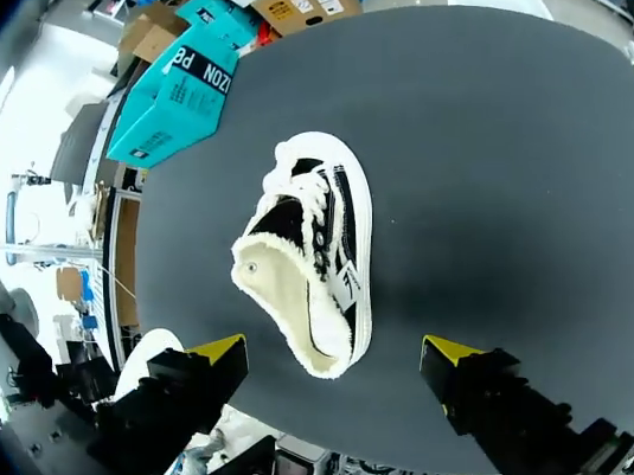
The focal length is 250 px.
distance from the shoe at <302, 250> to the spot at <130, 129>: 18.0 inches
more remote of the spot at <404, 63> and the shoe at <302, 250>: the spot at <404, 63>
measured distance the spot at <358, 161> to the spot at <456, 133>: 4.7 inches
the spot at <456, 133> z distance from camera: 8.8 inches
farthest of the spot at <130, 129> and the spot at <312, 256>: the spot at <130, 129>
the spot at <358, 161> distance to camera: 10.8 inches
